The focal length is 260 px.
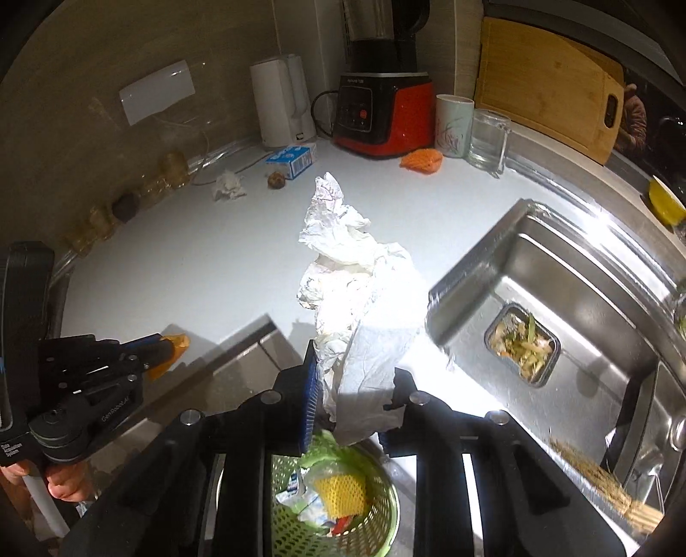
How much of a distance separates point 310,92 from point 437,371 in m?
0.693

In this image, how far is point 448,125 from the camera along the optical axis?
452 mm

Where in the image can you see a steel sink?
[600,266]

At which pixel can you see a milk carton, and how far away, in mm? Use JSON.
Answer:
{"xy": [292, 159], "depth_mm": 464}

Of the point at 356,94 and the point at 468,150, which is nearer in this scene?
the point at 356,94

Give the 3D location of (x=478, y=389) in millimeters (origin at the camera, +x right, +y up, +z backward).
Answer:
(127, -101, -209)

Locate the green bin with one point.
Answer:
[382, 510]

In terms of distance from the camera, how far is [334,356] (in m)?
0.114

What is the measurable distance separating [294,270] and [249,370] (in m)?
0.136

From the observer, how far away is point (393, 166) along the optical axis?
0.488 metres

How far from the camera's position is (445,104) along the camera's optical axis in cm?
41.9

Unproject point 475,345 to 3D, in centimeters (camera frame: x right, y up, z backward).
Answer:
(24.5, -11.8, -43.4)

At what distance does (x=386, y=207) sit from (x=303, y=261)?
0.527 feet

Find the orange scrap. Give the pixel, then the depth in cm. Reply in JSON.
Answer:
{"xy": [178, 343], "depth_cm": 19.4}

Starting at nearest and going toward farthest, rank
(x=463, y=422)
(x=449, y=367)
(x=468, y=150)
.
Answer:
(x=463, y=422) < (x=449, y=367) < (x=468, y=150)

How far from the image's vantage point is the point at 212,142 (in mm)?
607

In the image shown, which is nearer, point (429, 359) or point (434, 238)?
point (429, 359)

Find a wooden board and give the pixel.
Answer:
(545, 86)

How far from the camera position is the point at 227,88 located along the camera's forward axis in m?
0.532

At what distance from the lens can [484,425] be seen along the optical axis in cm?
6.3

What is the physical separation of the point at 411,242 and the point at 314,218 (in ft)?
0.803

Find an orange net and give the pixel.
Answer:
(422, 161)

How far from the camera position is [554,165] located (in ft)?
1.252
